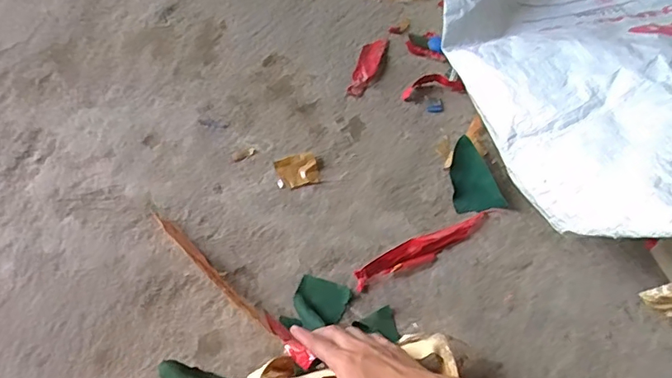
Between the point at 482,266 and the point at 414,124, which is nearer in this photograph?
the point at 482,266

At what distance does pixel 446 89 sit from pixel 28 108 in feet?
1.735

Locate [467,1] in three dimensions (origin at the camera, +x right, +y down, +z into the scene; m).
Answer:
(0.170, -0.242, 0.659)

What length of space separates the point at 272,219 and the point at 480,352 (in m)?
0.262

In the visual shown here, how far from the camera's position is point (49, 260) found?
1.812 feet

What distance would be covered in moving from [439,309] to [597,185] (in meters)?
0.196

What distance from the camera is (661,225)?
0.390 metres

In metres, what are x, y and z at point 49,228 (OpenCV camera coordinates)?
(-0.319, 0.044, 0.567)

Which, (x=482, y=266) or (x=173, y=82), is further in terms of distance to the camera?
(x=173, y=82)

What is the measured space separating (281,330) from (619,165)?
0.351 meters

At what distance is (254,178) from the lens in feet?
1.971

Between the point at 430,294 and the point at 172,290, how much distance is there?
27.5 centimetres

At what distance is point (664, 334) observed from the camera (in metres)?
0.521

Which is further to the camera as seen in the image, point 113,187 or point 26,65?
point 26,65

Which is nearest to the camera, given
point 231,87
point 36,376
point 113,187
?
point 36,376

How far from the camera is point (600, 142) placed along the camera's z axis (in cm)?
48.2

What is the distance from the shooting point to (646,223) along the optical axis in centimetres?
40.2

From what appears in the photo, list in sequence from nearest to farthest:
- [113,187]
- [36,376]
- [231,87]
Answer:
[36,376] → [113,187] → [231,87]

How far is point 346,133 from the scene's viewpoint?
63.2cm

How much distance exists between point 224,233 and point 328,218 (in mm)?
118

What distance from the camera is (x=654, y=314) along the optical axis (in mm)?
528

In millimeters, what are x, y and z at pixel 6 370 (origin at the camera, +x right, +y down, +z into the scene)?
(-326, 180, 505)

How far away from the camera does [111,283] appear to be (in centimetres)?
54.7
